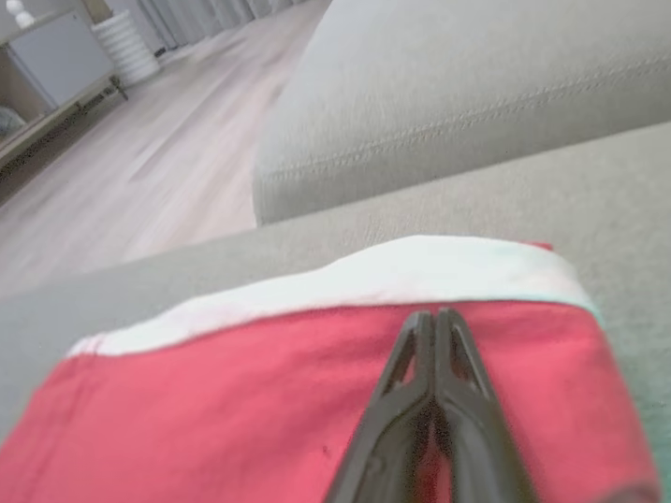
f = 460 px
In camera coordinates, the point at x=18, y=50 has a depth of 233.8cm.
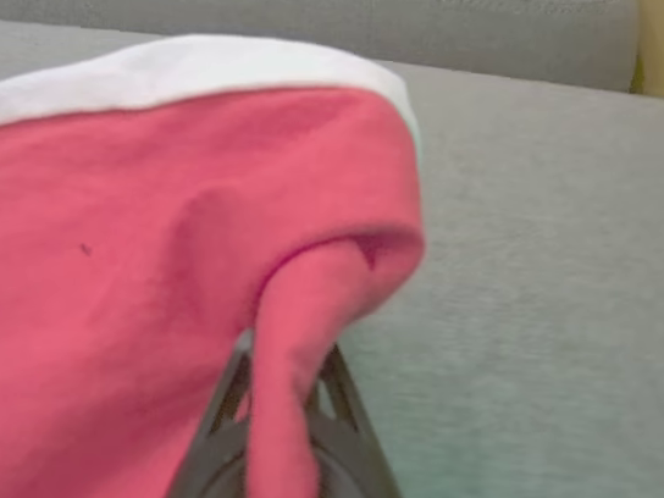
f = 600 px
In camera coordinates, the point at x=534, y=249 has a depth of 20.9cm.
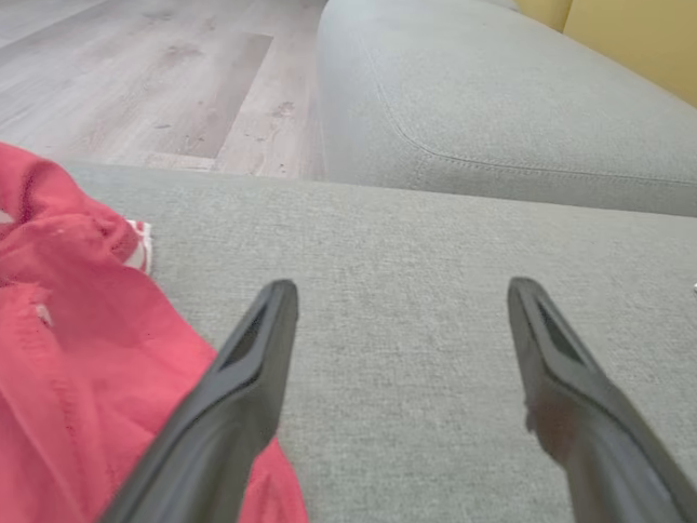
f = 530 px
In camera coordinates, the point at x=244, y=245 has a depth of 25.9cm.
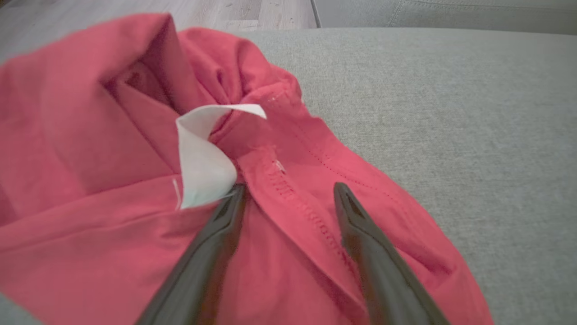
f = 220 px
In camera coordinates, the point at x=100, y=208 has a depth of 8.0cm.
